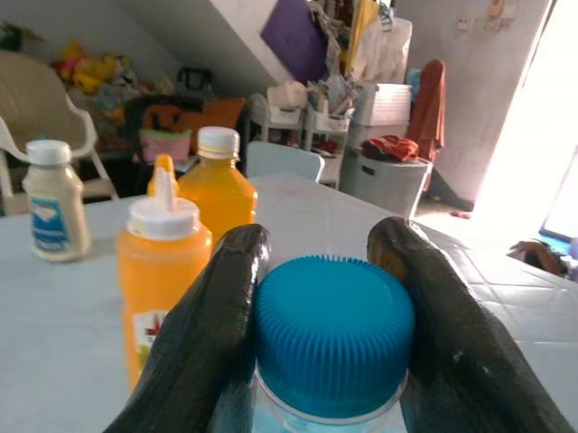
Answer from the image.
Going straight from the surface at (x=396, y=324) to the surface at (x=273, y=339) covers 0.8 inches.
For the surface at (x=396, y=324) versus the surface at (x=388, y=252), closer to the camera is the surface at (x=396, y=324).
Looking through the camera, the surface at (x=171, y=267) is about 8.3 inches away.
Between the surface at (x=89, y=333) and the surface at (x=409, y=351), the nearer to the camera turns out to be the surface at (x=409, y=351).
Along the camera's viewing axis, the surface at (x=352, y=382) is 2.4 inches out.
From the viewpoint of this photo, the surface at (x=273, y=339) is 2.5 inches away.
